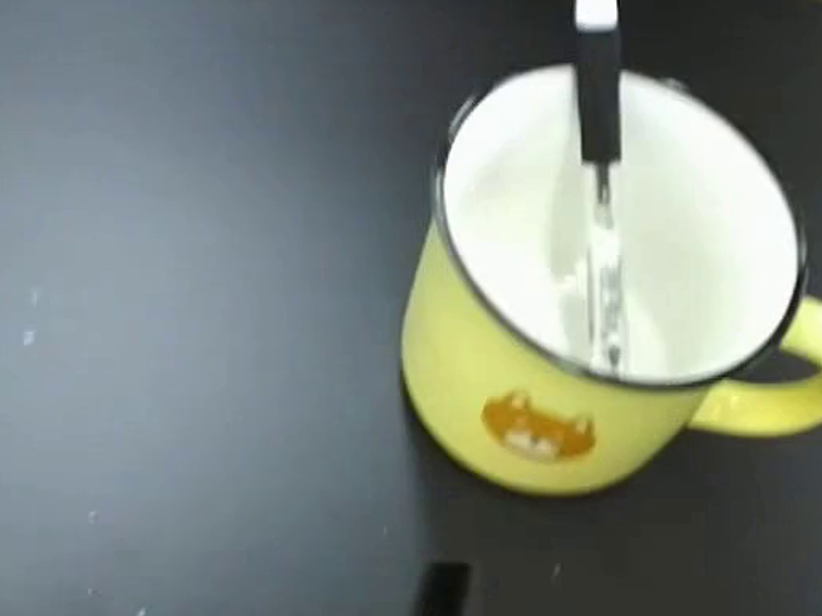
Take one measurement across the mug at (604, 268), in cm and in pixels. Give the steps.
Physical span ~ 10.5 cm
Opposite edges: (404, 325), (793, 215)
Span in the image = sqrt((793 - 404)**2 + (325 - 215)**2) = 404 px
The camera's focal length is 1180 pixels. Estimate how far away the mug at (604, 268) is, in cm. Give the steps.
Depth = focal length * physical span / span in the image = 1180 * 10.5 / 404 = 30.7 cm
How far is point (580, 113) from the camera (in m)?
0.282
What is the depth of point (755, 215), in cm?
29.8
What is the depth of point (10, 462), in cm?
30.3
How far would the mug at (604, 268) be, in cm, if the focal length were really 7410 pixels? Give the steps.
Depth = focal length * physical span / span in the image = 7410 * 10.5 / 404 = 192.6 cm
